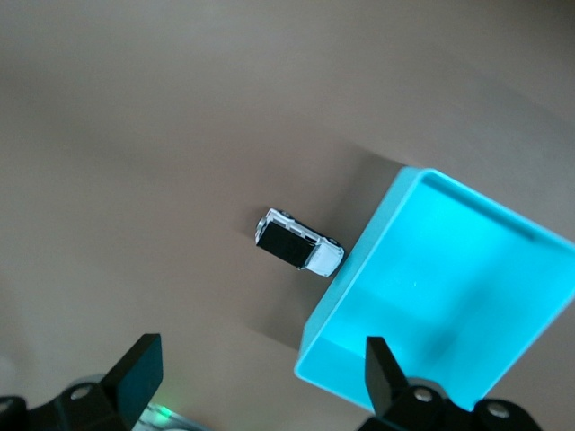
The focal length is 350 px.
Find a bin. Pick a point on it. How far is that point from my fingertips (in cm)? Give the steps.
Where the fingertips would meet: at (266, 343), depth ≈ 16.4 cm
Bin: at (449, 296), depth ≈ 45.4 cm
Forward = object depth - fingertip depth = 45.4 - 16.4 = 29.0 cm
Right of the fingertips ≈ 22.1 cm
Down from the fingertips ≈ 4.5 cm
Distance = sqrt(forward^2 + right^2 + down^2) = sqrt(29.0^2 + 22.1^2 + 4.5^2) = 36.7 cm
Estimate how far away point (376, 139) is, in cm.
39.4
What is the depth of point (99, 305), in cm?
49.3
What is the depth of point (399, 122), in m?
0.387
